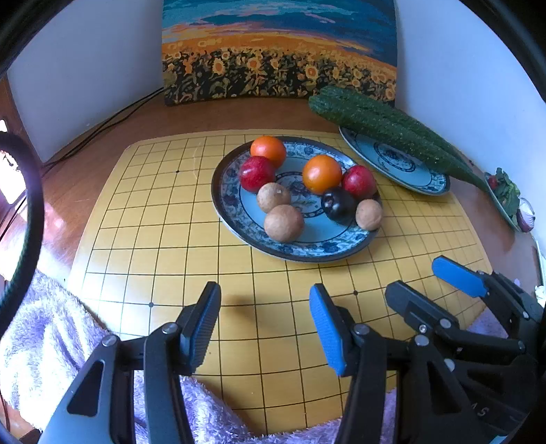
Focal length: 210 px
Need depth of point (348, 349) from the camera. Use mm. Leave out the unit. 64
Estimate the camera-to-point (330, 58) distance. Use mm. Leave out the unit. 317
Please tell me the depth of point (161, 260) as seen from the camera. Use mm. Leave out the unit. 141
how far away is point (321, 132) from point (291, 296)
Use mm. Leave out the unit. 229
